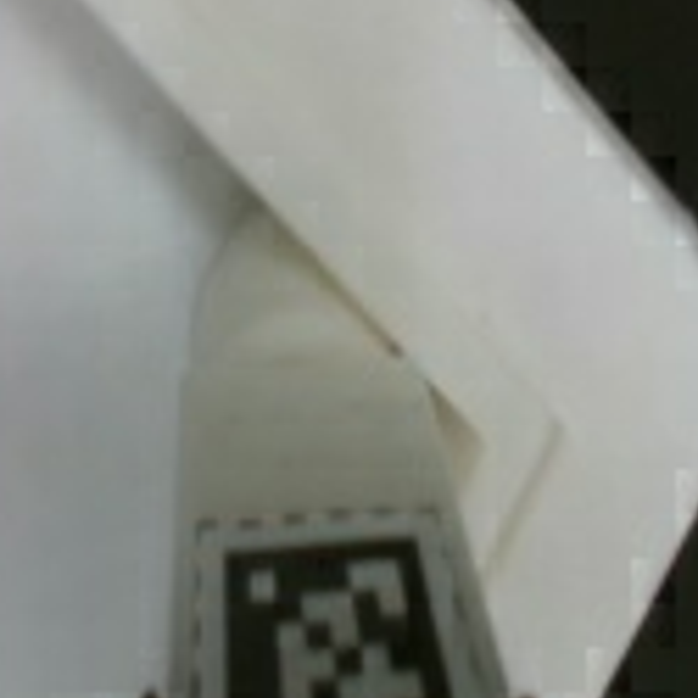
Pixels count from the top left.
Verify: pixel 561,309 has smaller depth from the camera than pixel 421,527. Answer: No.
How far from the camera would you say pixel 337,259 is? Answer: 4.6 inches.
Using depth, how far is pixel 337,259 from pixel 667,427? Answer: 1.9 inches.
what is distance between pixel 421,527 and pixel 30,628 Answer: 3.8 inches.
In terms of distance from the camera, does pixel 343,92 exceed pixel 30,628? Answer: No.
Estimate the camera's range to pixel 667,427. Answer: 4.9 inches.
